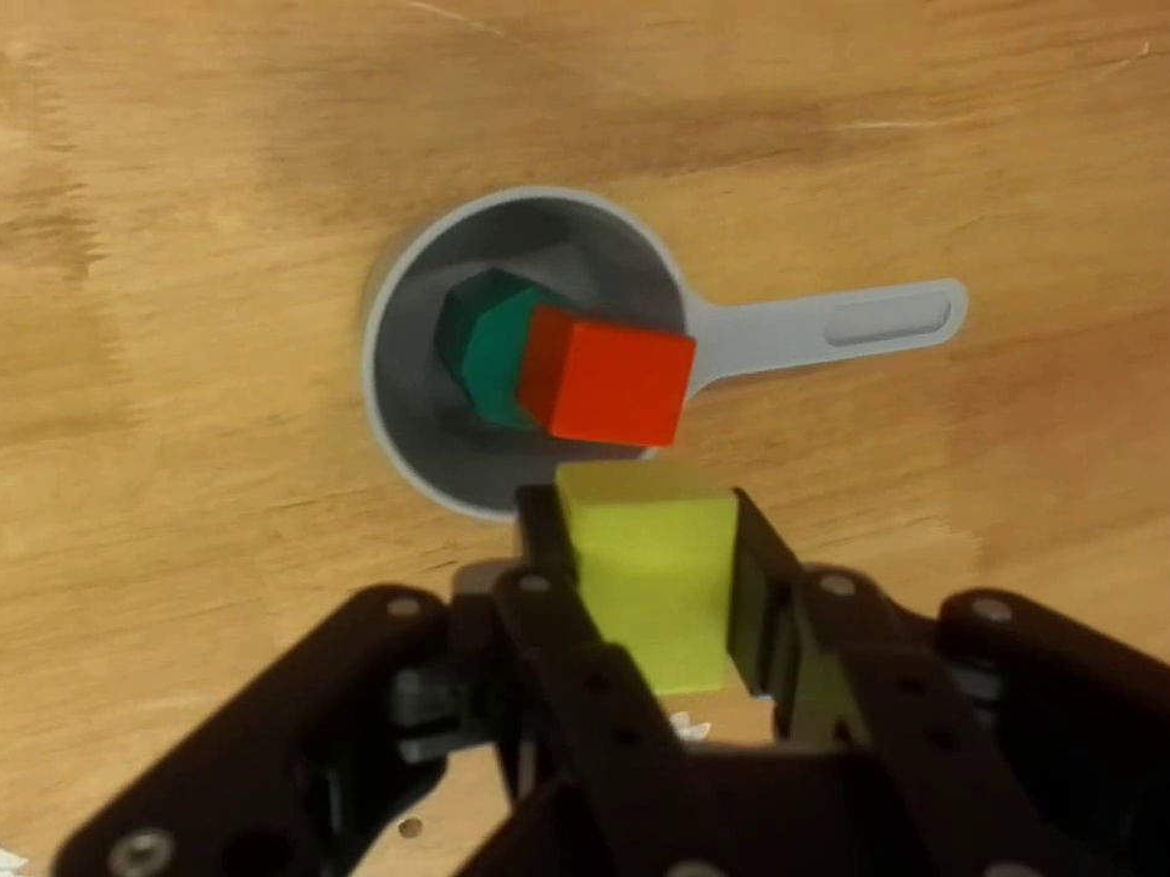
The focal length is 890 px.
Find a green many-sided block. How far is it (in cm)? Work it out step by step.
Pixel: (489, 306)
Opposite edges: (476, 414), (516, 276)
Size in pixels = sqrt((516 - 476)^2 + (414 - 276)^2) = 144 px
True size: about 3.9 cm
Depth = focal length * true size / size in pixels = 890 * 3.9 / 144 = 24.1 cm
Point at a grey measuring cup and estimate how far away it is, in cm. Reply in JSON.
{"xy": [542, 233], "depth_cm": 26.3}
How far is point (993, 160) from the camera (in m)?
0.30
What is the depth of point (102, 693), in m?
0.29
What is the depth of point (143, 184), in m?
0.24
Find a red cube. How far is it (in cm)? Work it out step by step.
Pixel: (607, 369)
Opposite edges: (524, 365), (684, 399)
Size in pixels = sqrt((684 - 524)^2 + (399 - 365)^2) = 164 px
True size: about 4.2 cm
Depth = focal length * true size / size in pixels = 890 * 4.2 / 164 = 22.8 cm
